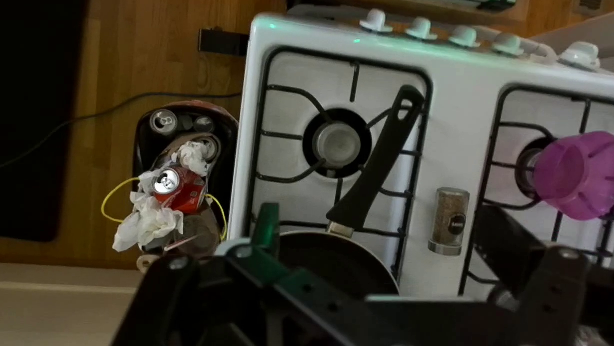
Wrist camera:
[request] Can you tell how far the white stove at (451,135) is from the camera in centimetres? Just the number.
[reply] 52.6
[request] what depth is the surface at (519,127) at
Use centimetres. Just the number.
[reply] 53.9
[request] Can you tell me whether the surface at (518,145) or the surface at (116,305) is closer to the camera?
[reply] surface at (518,145)
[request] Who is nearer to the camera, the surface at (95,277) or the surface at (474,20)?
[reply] surface at (474,20)
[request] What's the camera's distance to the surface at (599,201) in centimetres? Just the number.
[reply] 49.8
